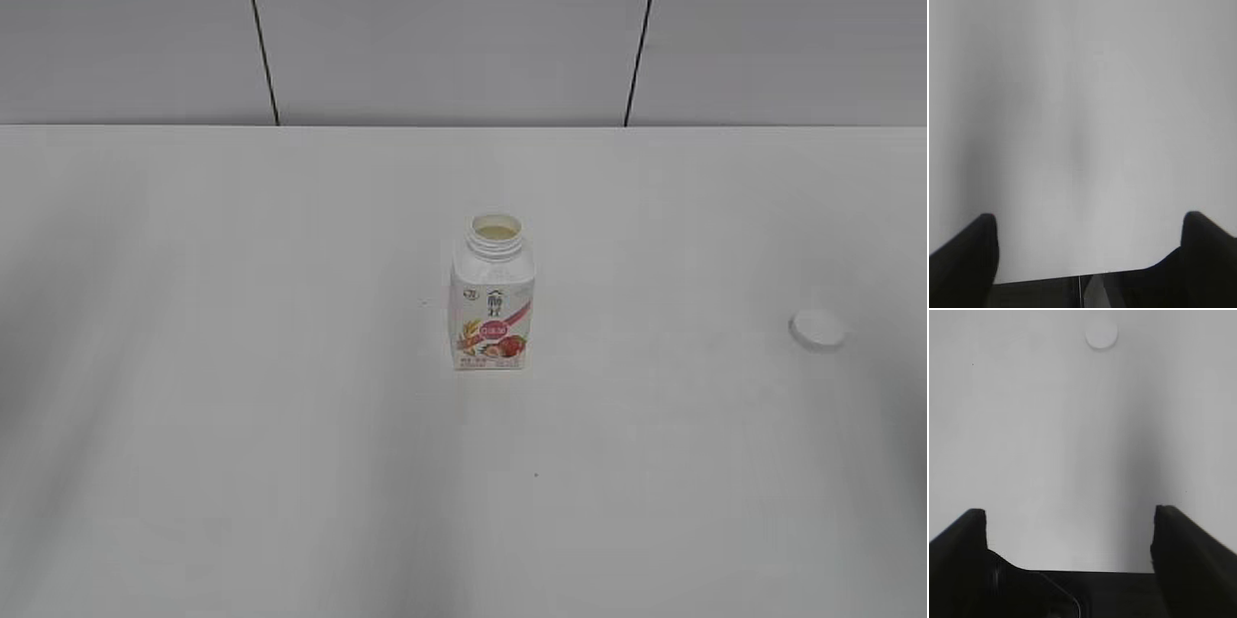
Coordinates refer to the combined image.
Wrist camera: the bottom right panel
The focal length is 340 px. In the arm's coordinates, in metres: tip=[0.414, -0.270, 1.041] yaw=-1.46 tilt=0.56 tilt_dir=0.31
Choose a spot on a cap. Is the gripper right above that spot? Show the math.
Cap: at (1102, 334)
Going straight down, the gripper lands at: (1095, 511)
Offset right in the picture ≈ 0.011 m
Offset up in the picture ≈ 0.209 m
Picture right, in the arm's axes = (cos(yaw), sin(yaw)) = (cos(-1.46), sin(-1.46)) = (0.111, -0.994)
Picture up, in the arm's axes = (-sin(yaw), cos(yaw)) = (0.994, 0.111)
Move = offset right × picture right + offset up × picture up = 0.011 × (0.111, -0.994) + 0.209 × (0.994, 0.111) = (0.209, 0.012) m
Target = tip + move = (0.414, -0.270) + (0.209, 0.012) = (0.623, -0.258) m
Distance to move = √(0.209² + 0.012²) = 0.209 m
Lined up (within 0.02 m)? 0.209 ≥ 0.02, so no
